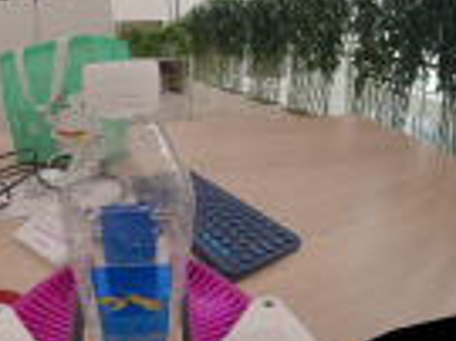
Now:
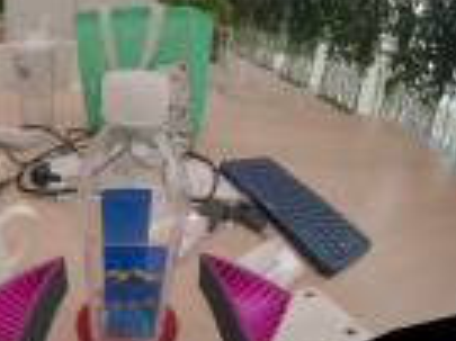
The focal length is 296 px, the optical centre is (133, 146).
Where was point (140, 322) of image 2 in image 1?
moved
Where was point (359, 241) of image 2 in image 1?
[280, 240]
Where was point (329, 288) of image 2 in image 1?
hidden
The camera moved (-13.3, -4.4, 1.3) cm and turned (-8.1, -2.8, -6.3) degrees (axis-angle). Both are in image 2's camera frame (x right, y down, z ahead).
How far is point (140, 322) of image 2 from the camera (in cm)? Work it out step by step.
Same point in image 1: it moved, so can't triangulate
Depth ≈ 15.5 cm
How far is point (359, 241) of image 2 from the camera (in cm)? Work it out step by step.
Same point in image 1: (280, 240)
Lens distortion: too large to triangulate
Depth ≈ 29.9 cm
